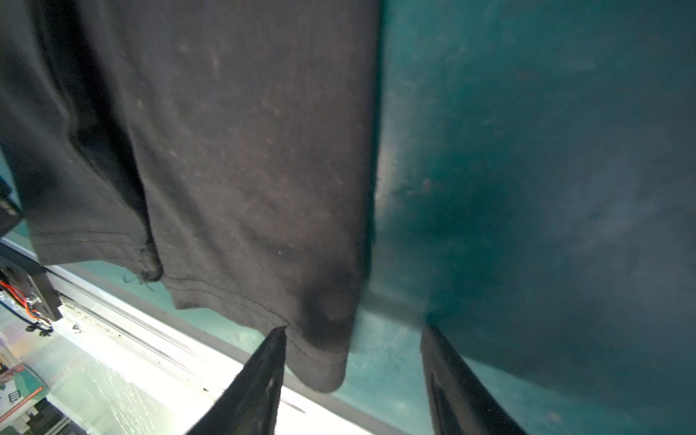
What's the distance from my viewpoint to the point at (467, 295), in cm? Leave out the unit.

8.5

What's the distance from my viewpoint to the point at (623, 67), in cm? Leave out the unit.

5.2

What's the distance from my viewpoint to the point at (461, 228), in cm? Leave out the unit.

7.7

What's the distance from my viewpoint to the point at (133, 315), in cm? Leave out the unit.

20.4

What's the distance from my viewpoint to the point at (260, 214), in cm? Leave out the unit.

9.6

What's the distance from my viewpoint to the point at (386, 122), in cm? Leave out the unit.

7.3

